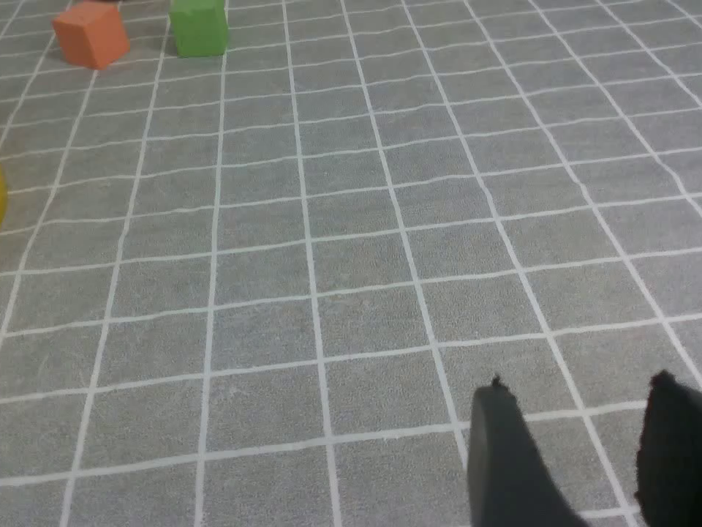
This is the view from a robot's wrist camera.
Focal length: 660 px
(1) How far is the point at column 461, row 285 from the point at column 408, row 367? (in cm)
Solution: 5.4 cm.
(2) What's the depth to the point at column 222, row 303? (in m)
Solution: 0.312 m.
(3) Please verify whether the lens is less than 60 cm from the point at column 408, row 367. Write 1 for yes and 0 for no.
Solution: 1
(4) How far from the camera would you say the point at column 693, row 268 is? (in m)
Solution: 0.309 m.
